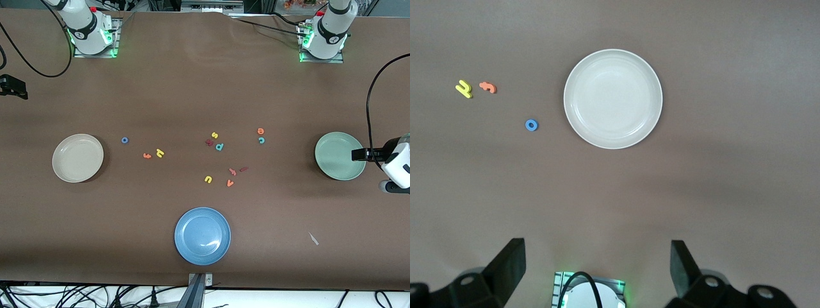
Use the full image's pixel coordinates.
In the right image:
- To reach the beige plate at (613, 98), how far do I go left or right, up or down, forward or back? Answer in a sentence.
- It needs 0.8 centimeters right, 13.5 centimeters up and 37.1 centimeters forward.
